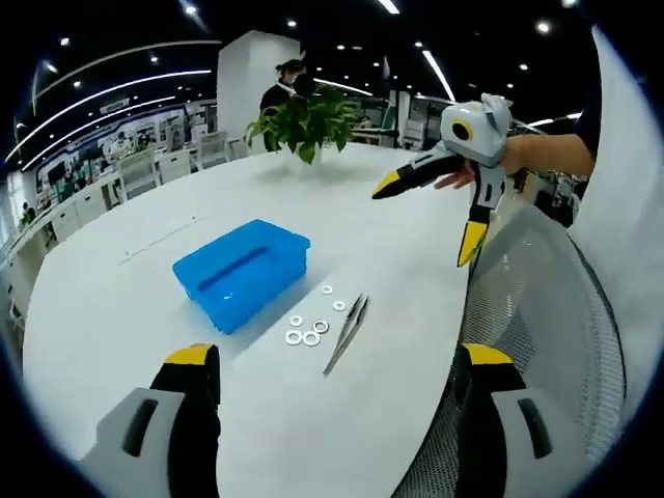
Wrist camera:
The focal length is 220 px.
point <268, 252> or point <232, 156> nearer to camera point <268, 252>
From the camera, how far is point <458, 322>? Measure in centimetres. 24.3 centimetres
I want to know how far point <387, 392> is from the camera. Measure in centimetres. 17.1 centimetres
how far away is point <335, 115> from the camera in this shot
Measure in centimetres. 61.1 centimetres
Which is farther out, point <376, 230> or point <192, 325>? point <376, 230>
